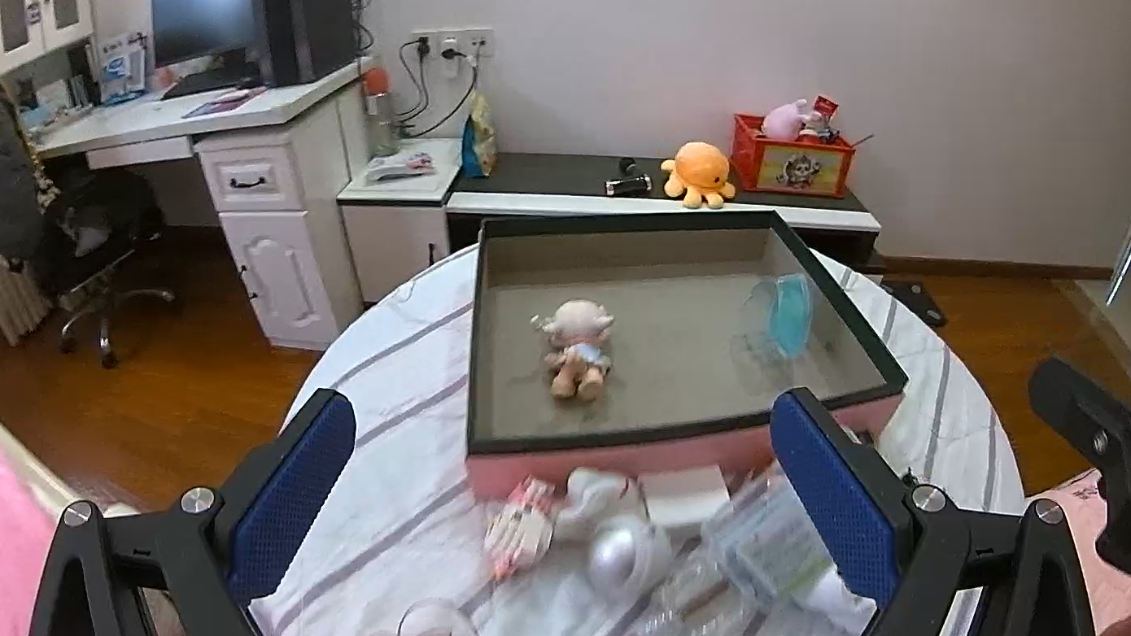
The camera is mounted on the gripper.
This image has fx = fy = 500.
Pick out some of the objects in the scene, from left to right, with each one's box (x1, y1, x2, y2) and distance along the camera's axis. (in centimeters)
- pink and black box: [465, 211, 907, 499]; 34.5 cm
- plush doll: [532, 300, 614, 402]; 34.6 cm
- silver white ball: [586, 514, 674, 600]; 20.2 cm
- small white box: [638, 465, 730, 546]; 24.9 cm
- orange octopus plush toy: [662, 142, 736, 208]; 122.5 cm
- clear plastic container: [702, 464, 832, 612]; 19.1 cm
- red storage box: [730, 114, 855, 197]; 128.5 cm
- clear plastic container: [742, 273, 814, 363]; 36.8 cm
- plush doll: [761, 99, 812, 142]; 126.8 cm

